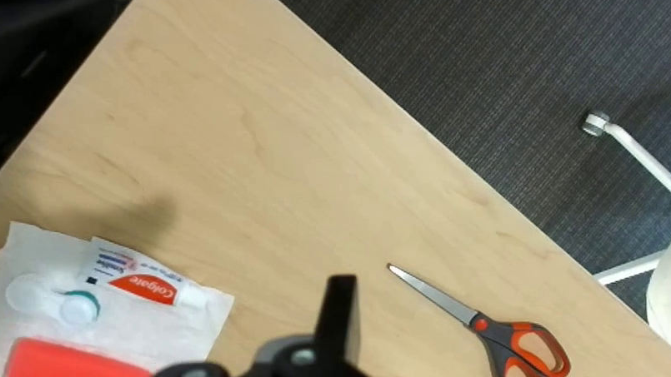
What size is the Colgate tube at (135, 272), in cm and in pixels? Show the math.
True size: about 9.2 cm
Endpoints: (89, 259), (205, 293)
Size in pixels = sqrt((205 - 89)^2 + (293 - 259)^2) = 121 px
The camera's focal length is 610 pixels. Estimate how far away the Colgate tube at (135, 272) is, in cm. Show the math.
Depth = focal length * true size / size in pixels = 610 * 9.2 / 121 = 46.4 cm
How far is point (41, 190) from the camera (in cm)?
47.1
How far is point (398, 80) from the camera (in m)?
1.26
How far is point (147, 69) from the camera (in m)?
0.47
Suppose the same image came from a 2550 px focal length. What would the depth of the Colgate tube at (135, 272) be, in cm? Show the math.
Depth = focal length * true size / size in pixels = 2550 * 9.2 / 121 = 193.9 cm
